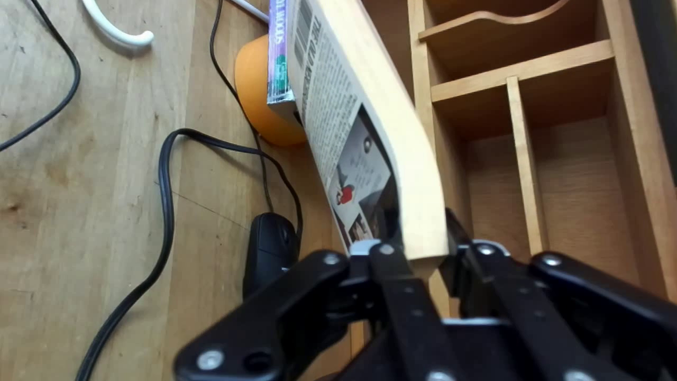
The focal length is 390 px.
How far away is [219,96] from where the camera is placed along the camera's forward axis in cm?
36.4

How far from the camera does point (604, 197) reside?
414 mm

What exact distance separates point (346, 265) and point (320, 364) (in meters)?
0.369

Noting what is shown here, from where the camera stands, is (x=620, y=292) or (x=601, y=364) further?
(x=620, y=292)

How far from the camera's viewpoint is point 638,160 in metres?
0.304

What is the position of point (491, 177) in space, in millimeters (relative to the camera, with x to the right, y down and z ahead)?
(190, -18, 491)

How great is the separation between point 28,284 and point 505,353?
247 millimetres

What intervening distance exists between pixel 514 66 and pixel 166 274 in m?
0.352

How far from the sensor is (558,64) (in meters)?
0.344

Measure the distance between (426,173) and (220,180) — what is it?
0.244 m

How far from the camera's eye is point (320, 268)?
0.378 feet

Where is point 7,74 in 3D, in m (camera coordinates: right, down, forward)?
(-0.190, -0.067, 0.221)

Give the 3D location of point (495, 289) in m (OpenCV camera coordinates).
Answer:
(0.039, 0.025, 0.099)

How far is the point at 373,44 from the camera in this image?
17.7 cm

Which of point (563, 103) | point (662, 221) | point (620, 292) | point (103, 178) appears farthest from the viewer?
point (563, 103)

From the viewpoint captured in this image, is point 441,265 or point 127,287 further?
point 127,287

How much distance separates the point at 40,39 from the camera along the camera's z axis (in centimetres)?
23.9

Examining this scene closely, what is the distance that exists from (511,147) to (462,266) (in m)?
0.405

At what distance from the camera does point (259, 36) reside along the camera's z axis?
0.430m

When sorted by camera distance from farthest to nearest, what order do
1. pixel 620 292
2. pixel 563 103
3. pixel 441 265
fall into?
pixel 563 103 → pixel 441 265 → pixel 620 292

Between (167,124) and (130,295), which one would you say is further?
(167,124)

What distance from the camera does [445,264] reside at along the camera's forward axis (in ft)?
0.463

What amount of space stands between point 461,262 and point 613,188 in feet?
1.238
